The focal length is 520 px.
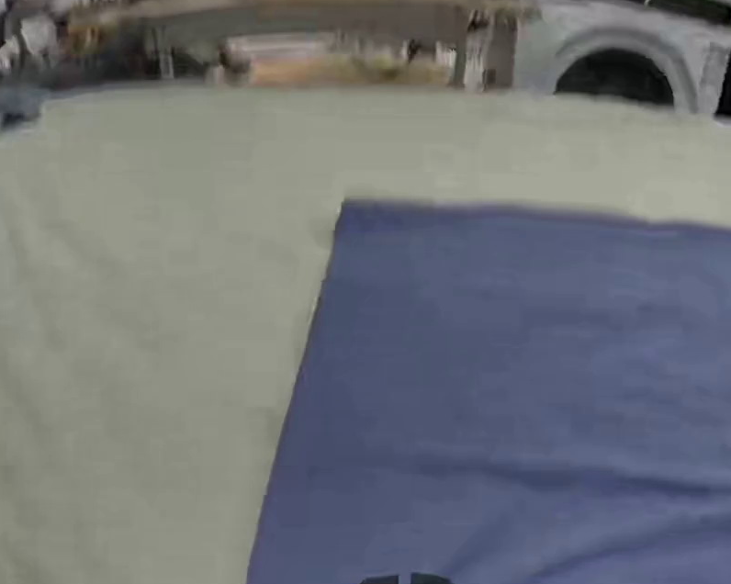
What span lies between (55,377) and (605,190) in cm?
53.1

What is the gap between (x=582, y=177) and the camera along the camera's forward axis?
21.56 inches

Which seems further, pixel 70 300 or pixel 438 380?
pixel 70 300

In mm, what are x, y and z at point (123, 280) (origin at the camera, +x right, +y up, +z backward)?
(-181, 12, -367)

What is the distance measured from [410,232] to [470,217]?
0.197ft

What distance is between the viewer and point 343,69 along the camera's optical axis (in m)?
1.57

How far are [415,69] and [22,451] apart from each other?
5.200 feet

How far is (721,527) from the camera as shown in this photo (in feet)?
0.65

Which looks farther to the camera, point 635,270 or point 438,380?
point 635,270

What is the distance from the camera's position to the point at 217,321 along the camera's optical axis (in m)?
0.33

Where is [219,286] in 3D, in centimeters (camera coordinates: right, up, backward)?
(-10.2, 0.5, -35.9)

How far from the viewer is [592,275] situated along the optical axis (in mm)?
377

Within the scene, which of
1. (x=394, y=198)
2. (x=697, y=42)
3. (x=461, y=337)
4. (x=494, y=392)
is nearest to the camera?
(x=494, y=392)

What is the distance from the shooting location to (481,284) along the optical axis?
0.36 meters

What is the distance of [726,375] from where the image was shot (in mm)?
289

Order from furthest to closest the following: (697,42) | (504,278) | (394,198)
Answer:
1. (697,42)
2. (394,198)
3. (504,278)

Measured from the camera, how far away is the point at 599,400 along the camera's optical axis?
0.27 meters

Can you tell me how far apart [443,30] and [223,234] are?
3.119 feet

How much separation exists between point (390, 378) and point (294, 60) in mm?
1675

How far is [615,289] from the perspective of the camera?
36.3 cm

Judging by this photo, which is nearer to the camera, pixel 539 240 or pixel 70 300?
pixel 70 300

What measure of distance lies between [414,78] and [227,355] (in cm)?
141.2

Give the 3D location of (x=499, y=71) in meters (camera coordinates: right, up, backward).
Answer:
(0.333, 0.574, -1.248)
